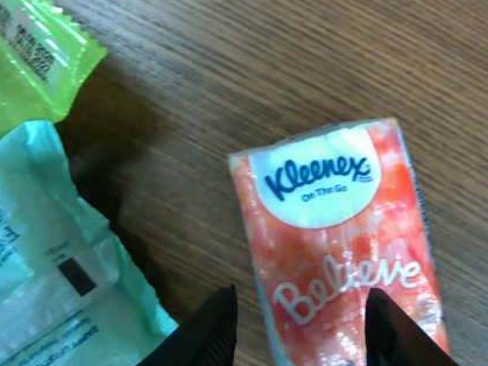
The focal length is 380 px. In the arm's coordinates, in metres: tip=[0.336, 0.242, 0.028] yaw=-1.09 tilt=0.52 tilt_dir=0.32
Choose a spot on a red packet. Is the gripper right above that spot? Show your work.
Red packet: at (333, 210)
Going straight down, the gripper lands at: (296, 296)
Error right in the picture ~ 0.011 m
Error up in the picture ~ 0.023 m
Picture right, in the arm's axes = (cos(yaw), sin(yaw)) = (cos(-1.09), sin(-1.09)) = (0.462, -0.887)
Picture up, in the arm's axes = (-sin(yaw), cos(yaw)) = (0.887, 0.462)
Move = error right * picture right + error up * picture up = 0.011 * (0.462, -0.887) + 0.023 * (0.887, 0.462) = (0.025, 0.001) m
Target = tip + move = (0.336, 0.242) + (0.025, 0.001) = (0.361, 0.243) m
Length of the move = sqrt(0.025**2 + 0.001**2) = 0.025 m
Lined up (within 0.02 m)? 0.025 >= 0.02, so no
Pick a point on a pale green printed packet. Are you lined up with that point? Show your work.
Pale green printed packet: at (46, 308)
Going straight down, the gripper lands at: (296, 296)
Error right in the picture ~ -0.064 m
Error up in the picture ~ -0.002 m
Picture right, in the arm's axes = (cos(yaw), sin(yaw)) = (cos(-1.09), sin(-1.09)) = (0.462, -0.887)
Picture up, in the arm's axes = (-sin(yaw), cos(yaw)) = (0.887, 0.462)
Move = error right * picture right + error up * picture up = -0.064 * (0.462, -0.887) + (-0.002) * (0.887, 0.462) = (-0.031, 0.056) m
Target = tip + move = (0.336, 0.242) + (-0.031, 0.056) = (0.305, 0.298) m
Length of the move = sqrt((-0.031)**2 + 0.056**2) = 0.064 m
Lined up (within 0.02 m)? 0.064 >= 0.02, so no
